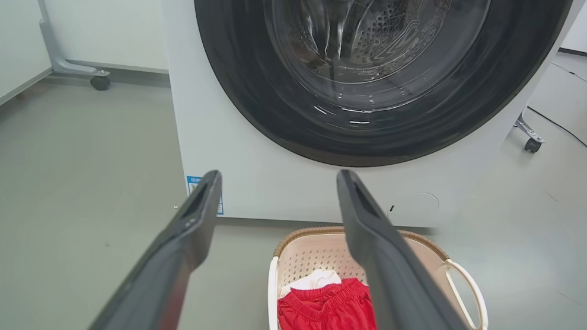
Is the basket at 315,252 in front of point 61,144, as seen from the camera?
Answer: yes
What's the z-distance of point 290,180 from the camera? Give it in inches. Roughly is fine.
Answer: approx. 23 in
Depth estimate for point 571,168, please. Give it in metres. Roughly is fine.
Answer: approx. 1.15 m
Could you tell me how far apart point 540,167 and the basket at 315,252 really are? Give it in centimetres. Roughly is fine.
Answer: approx. 110 cm
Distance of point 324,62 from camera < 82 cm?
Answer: yes
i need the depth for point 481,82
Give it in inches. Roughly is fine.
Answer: approx. 18 in
